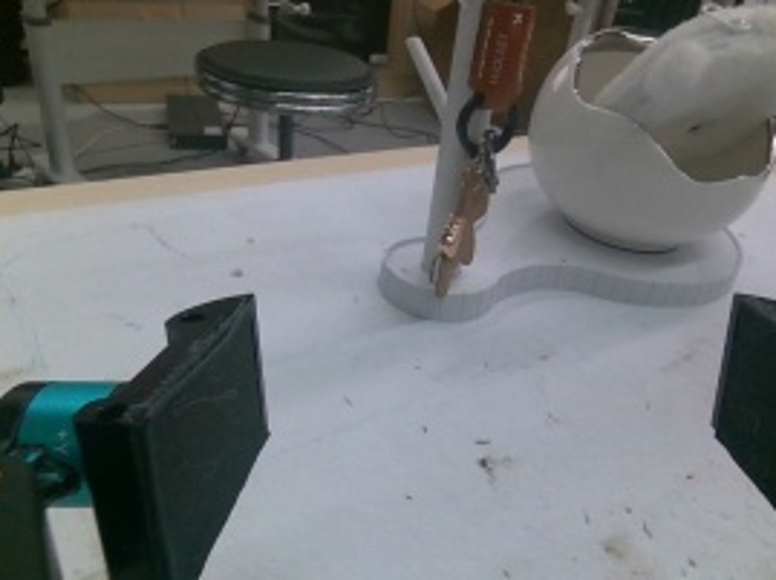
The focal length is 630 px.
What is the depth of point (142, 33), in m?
1.632
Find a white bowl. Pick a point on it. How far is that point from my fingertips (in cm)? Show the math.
Where the fingertips would meet: at (489, 367), depth ≈ 11.4 cm
White bowl: at (644, 203), depth ≈ 32.1 cm
Forward = object depth - fingertip depth = 32.1 - 11.4 = 20.7 cm
Right of the fingertips ≈ 9.7 cm
Down from the fingertips ≈ -7.1 cm
Total distance = sqrt(forward^2 + right^2 + down^2) = sqrt(20.7^2 + 9.7^2 + (-7.1)^2) = 23.9 cm
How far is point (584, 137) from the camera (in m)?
0.319
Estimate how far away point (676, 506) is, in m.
0.224
